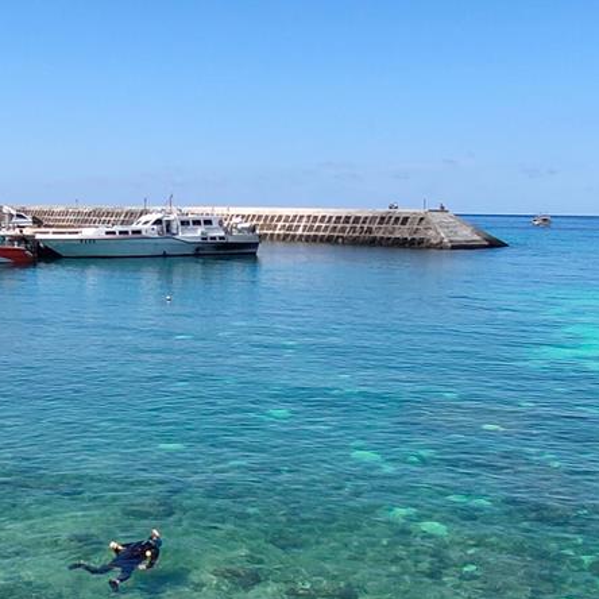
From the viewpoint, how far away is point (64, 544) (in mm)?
17441

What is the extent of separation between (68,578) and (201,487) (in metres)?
5.75

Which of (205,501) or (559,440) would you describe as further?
(559,440)

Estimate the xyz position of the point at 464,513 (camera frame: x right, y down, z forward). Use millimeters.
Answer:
(4393, 5690, 19596)

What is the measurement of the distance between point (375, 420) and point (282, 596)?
43.7 ft

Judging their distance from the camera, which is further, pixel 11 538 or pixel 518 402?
pixel 518 402

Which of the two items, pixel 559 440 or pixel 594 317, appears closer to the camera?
pixel 559 440

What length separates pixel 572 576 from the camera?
53.7 ft

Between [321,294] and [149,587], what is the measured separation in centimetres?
5280

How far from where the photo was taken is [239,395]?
3141 cm

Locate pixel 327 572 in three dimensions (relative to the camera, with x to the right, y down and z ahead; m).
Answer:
(0.62, 6.08, 16.36)

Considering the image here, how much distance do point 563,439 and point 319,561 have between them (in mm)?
12816

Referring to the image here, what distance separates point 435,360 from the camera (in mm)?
38985

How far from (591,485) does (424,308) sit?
37.5 m

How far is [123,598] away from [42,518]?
468 centimetres

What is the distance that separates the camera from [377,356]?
1577 inches

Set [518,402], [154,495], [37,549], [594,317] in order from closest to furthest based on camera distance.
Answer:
[37,549]
[154,495]
[518,402]
[594,317]

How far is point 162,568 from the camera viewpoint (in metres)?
16.4

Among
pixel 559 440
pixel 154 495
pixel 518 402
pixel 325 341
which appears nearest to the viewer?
pixel 154 495

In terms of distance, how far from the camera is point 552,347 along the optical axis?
43.9m

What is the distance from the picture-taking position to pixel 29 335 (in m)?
45.3

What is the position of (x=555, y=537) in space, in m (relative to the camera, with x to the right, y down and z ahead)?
(6.33, 5.90, 18.22)

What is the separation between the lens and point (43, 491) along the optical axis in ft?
67.4
